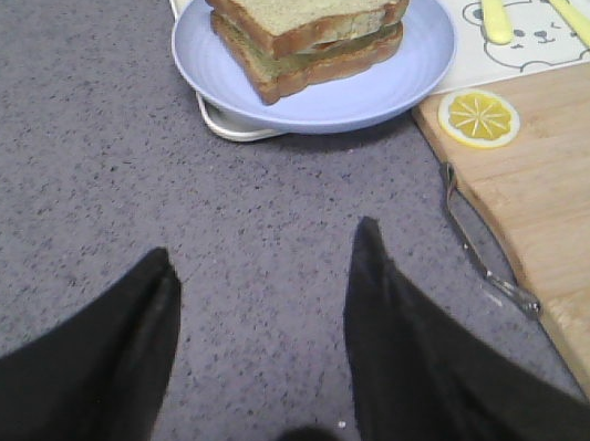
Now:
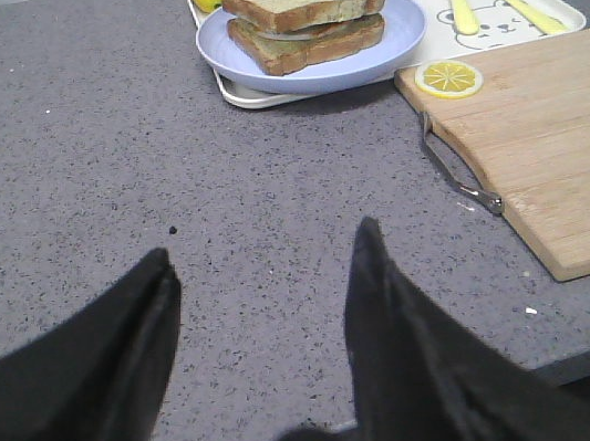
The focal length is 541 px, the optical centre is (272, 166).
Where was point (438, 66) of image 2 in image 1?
[467, 99]
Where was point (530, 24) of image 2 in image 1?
[572, 33]
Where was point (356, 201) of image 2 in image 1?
hidden
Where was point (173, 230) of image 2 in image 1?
hidden
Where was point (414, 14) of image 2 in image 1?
[440, 22]
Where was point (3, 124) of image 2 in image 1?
out of view
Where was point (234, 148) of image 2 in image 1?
[218, 198]
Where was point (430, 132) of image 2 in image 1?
[454, 190]
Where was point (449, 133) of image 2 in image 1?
[479, 199]
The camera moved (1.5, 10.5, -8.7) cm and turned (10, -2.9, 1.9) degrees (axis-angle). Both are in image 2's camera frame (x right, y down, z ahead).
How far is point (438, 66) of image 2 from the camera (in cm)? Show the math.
Match in image 1: (467, 99)
Lens distortion: small
Without the rotation = (467, 99) rotated by (-10, 2.9, -1.9) degrees = (496, 186)
Shift in y = 186 − 66 = 120 px
Pixels from centre = 186 − 166 = 20 px
Depth = (focal length × move down − pixels from centre × move ahead) / shift = (541 × 10.5 − 20 × (-8.7)) / 120 = (5680.5 − (-174)) / 120 = 5854.5 / 120 = 48.8 cm
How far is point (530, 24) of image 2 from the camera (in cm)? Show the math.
Match in image 1: (572, 33)
Lens distortion: small
Without the rotation = (572, 33) rotated by (-10, 2.9, -1.9) degrees = (596, 117)
Shift in y = 117 − 24 = 93 px
Pixels from centre = 117 − 166 = -49 px
Depth = (focal length × move down − pixels from centre × move ahead) / shift = (541 × 10.5 − (-49) × (-8.7)) / 93 = (5680.5 − 426.3) / 93 = 5254.2 / 93 = 56.5 cm
